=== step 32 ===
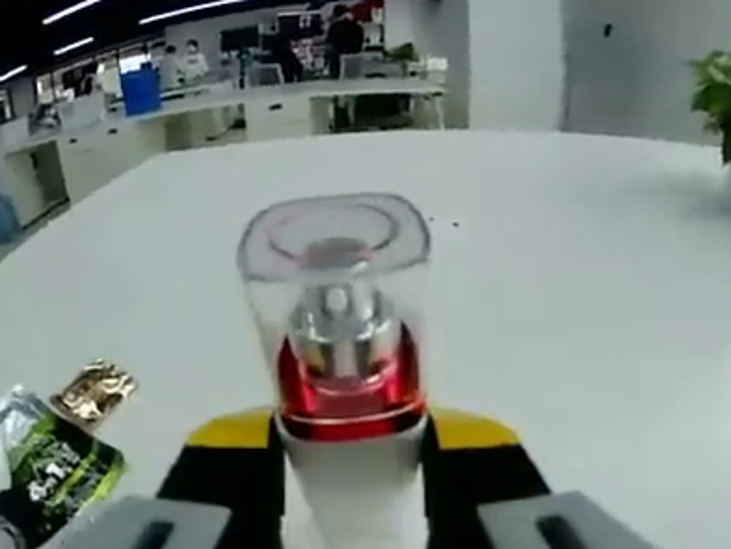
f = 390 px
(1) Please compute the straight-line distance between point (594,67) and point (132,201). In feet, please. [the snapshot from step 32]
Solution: 10.5 ft
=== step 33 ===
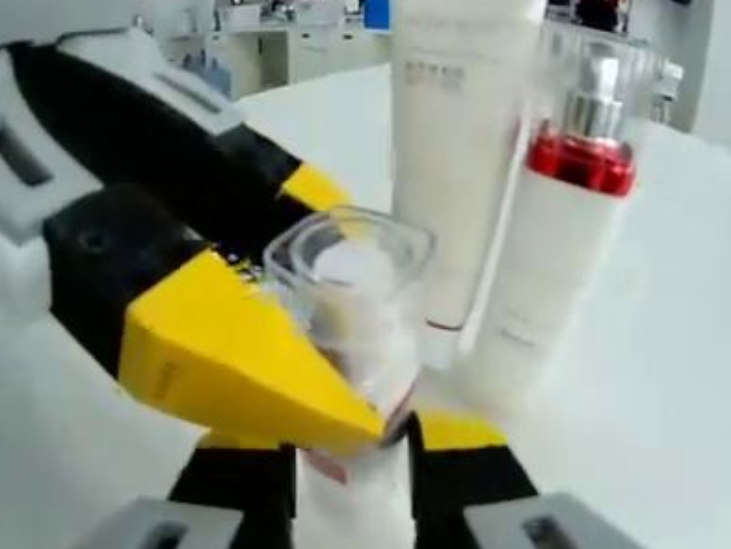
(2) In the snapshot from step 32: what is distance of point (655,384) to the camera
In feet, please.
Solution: 0.7 ft
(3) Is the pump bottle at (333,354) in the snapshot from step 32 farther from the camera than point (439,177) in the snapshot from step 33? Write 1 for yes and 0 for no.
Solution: 0
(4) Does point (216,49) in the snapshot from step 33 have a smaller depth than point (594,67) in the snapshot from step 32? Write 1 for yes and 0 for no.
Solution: 0
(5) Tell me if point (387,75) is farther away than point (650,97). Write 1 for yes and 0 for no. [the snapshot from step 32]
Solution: 1
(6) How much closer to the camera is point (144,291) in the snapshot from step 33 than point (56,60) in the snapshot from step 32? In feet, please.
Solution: 11.6 ft
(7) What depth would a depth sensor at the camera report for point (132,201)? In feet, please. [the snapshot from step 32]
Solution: 2.0 ft
